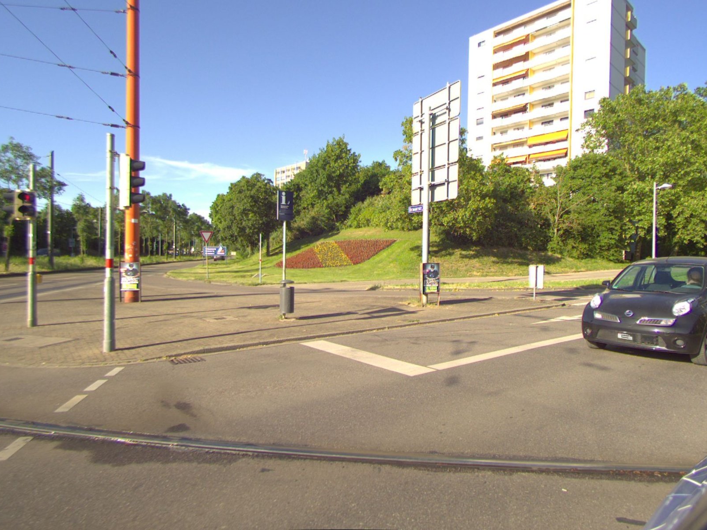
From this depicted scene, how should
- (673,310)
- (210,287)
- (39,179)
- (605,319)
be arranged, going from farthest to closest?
(39,179) → (210,287) → (605,319) → (673,310)

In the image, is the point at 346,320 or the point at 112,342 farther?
the point at 346,320

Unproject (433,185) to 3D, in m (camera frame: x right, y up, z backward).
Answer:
(2.45, 2.35, -13.54)

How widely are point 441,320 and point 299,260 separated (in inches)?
1097

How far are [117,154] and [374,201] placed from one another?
132 feet

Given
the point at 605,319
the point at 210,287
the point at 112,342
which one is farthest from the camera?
the point at 210,287

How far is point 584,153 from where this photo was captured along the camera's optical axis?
4827cm

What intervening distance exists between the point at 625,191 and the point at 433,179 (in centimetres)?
4002

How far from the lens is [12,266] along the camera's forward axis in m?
28.1

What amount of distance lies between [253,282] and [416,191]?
12.4 meters

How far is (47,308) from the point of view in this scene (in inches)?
485

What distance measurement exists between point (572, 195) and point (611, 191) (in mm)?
3565

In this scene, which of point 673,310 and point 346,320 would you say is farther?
point 346,320

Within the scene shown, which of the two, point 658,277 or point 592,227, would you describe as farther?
point 592,227

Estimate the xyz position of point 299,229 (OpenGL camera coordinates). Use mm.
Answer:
(-6285, 3949, -50739)

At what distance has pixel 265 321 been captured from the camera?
992 centimetres

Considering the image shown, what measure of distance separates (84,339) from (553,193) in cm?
4000

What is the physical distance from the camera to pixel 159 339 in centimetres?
804

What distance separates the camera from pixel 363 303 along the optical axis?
13.2 meters

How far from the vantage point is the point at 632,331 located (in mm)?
6639

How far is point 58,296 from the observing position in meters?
15.5

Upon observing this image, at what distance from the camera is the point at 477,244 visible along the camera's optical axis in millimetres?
37314

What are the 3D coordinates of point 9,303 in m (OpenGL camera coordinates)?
(-10.46, -1.13, -13.14)
